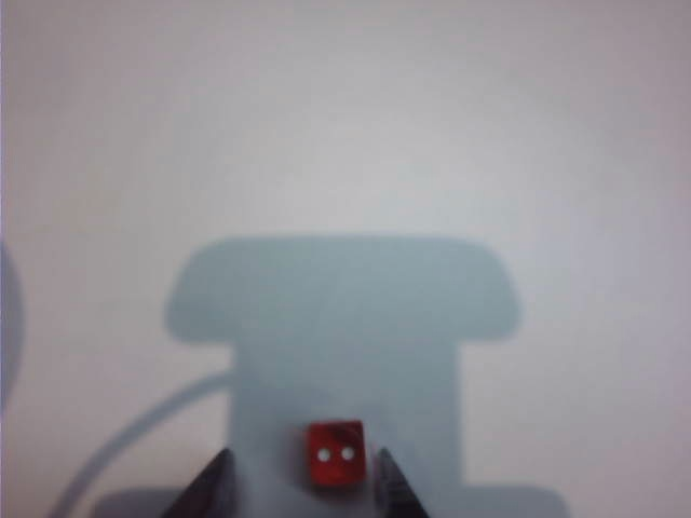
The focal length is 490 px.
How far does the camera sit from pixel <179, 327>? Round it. About 12 cm.
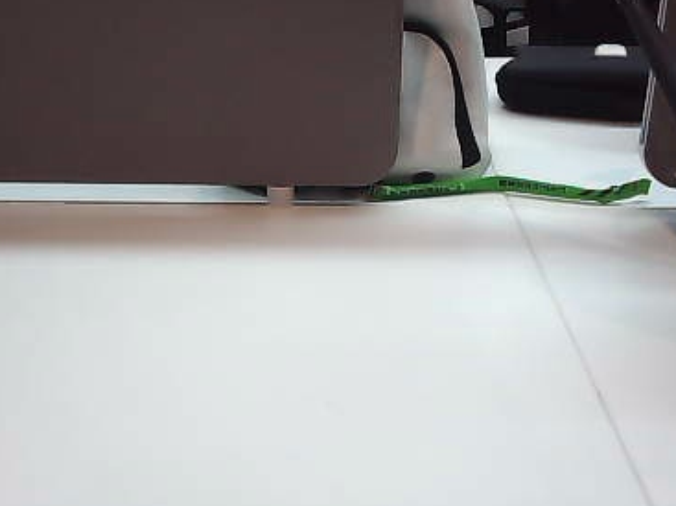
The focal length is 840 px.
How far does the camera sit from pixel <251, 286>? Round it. About 58 cm.
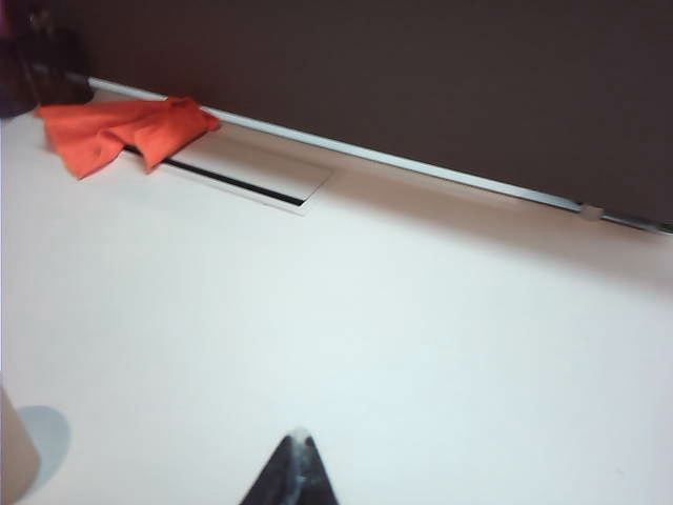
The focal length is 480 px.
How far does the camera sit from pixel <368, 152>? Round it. About 69 cm.
